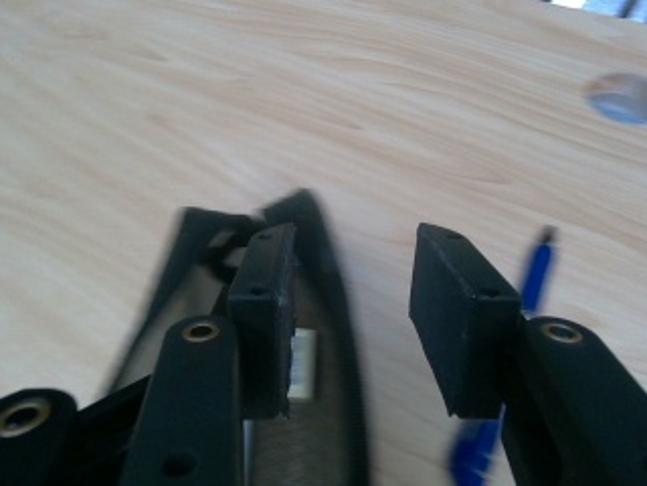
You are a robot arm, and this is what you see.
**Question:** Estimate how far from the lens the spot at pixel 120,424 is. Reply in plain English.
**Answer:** The z-distance from the camera to the spot at pixel 120,424 is 6.3 centimetres.

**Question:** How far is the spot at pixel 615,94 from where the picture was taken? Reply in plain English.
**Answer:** The spot at pixel 615,94 sits 29.4 centimetres from the camera.

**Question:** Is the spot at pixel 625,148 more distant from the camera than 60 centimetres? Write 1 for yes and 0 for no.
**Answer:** 0

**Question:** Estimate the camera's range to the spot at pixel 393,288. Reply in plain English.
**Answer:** The spot at pixel 393,288 is at a depth of 23.1 centimetres.

